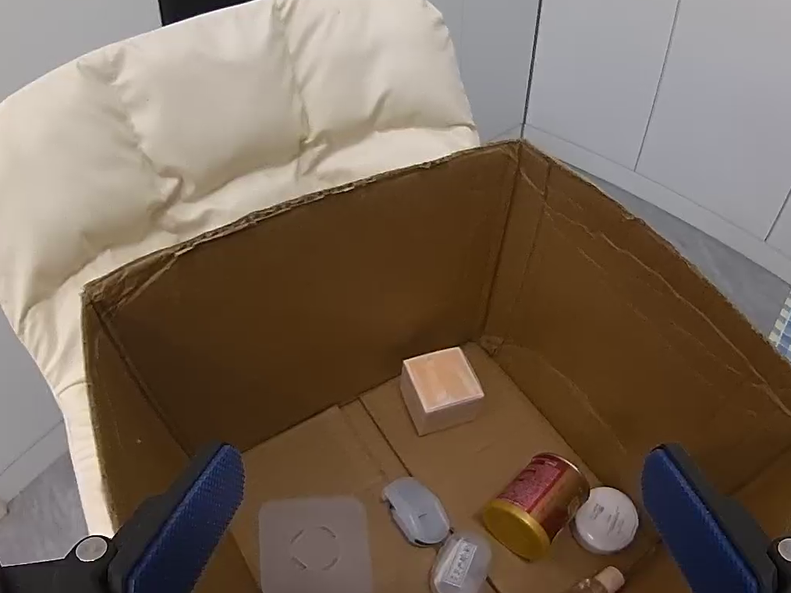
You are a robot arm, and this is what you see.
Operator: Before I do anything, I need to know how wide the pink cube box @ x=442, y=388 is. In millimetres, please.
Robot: About 61 millimetres across.
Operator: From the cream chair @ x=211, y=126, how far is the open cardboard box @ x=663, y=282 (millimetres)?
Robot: Best guess: 384 millimetres.
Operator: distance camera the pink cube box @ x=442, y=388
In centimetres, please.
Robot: It's about 37.0 centimetres away.
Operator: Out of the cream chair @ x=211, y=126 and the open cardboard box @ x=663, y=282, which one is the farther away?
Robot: The cream chair is the more distant one.
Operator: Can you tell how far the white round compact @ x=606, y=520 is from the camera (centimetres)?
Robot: It's 33.3 centimetres away.
